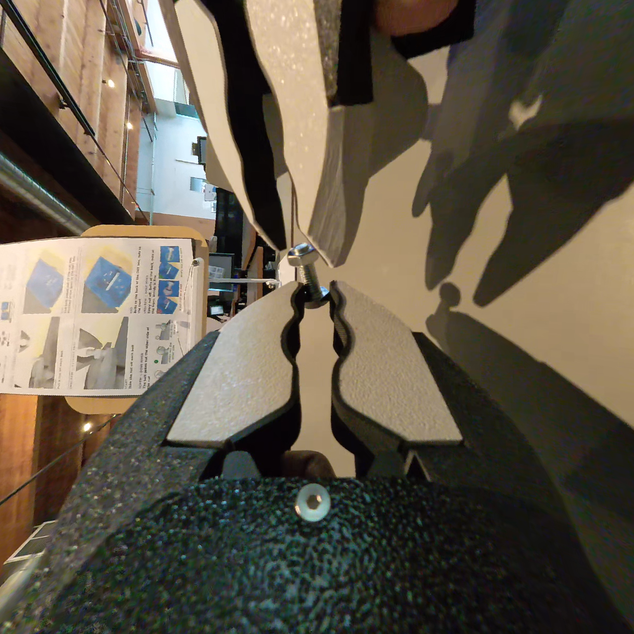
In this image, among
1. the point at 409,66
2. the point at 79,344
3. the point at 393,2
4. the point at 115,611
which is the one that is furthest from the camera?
the point at 79,344

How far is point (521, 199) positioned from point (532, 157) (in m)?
0.01

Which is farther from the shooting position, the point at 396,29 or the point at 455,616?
the point at 396,29

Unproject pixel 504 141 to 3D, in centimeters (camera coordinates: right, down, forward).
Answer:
(7.9, -7.5, 11.9)

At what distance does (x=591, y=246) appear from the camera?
0.09 metres

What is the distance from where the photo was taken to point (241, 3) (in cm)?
9.2

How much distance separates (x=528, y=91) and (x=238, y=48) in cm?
11.0

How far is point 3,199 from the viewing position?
10.765 ft

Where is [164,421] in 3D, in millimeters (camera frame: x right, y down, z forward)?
(-36, 24, 68)

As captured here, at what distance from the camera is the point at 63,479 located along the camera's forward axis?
4500 mm

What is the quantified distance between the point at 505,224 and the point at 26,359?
73.0 centimetres

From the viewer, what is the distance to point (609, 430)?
8.6 cm

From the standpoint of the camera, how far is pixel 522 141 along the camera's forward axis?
0.11m

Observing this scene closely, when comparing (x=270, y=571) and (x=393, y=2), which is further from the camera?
(x=393, y=2)

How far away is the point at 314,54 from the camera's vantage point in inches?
2.61

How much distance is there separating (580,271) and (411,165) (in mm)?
122

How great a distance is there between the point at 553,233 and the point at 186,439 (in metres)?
0.13

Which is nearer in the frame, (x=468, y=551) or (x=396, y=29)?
(x=468, y=551)

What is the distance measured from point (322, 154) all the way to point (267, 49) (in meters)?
0.03

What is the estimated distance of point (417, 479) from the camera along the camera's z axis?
6.2 centimetres

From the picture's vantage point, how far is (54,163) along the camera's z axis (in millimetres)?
3099

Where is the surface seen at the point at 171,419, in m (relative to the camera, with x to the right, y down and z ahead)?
(-0.035, 0.024, 0.068)

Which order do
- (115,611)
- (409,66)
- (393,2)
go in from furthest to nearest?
(409,66) > (393,2) > (115,611)
